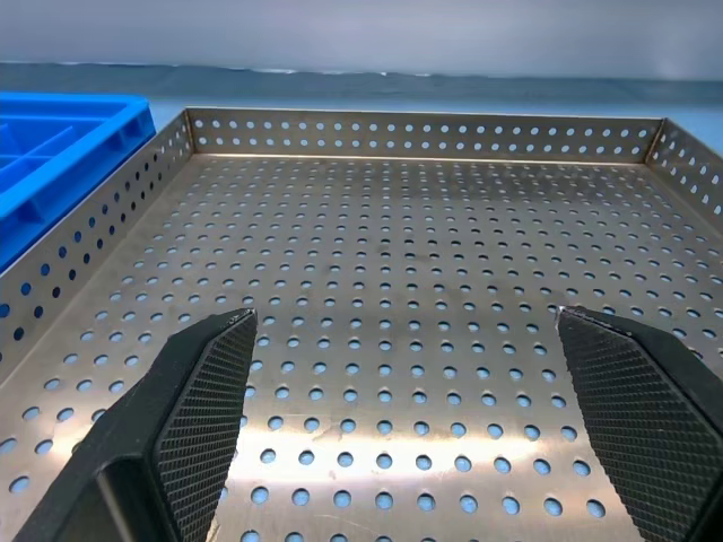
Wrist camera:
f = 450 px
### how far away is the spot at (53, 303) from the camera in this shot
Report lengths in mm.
approx. 254 mm

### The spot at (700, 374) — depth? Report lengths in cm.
approx. 6.9 cm

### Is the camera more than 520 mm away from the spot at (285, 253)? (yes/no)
no

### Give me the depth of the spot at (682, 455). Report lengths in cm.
approx. 6.4 cm

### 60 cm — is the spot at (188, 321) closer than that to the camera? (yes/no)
yes

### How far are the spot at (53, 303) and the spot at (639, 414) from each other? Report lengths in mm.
approx. 285 mm

